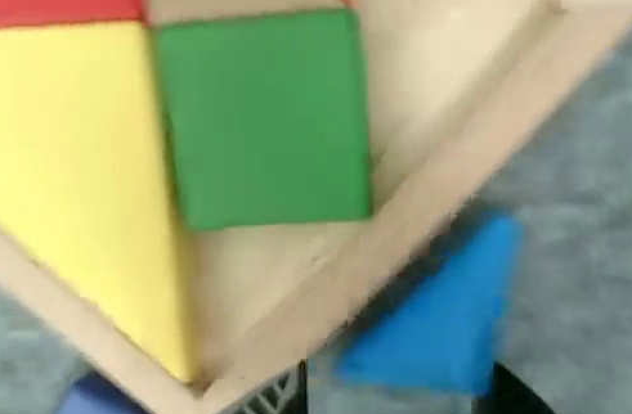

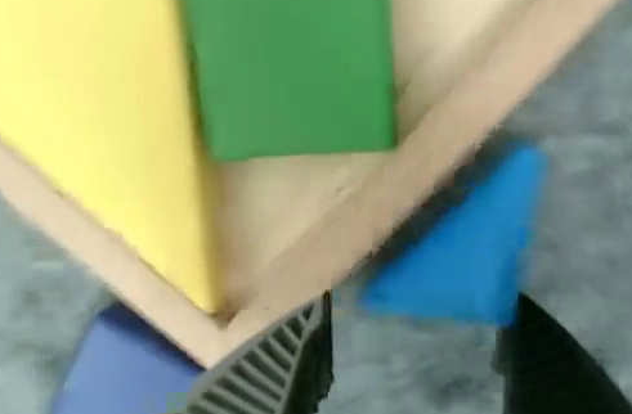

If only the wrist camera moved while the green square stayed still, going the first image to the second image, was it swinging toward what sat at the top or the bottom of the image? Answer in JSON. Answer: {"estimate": "the bottom"}
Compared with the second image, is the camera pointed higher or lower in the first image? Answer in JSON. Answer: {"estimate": "higher"}
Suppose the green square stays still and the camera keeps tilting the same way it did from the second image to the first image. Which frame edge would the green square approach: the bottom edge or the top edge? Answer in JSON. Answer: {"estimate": "the bottom edge"}
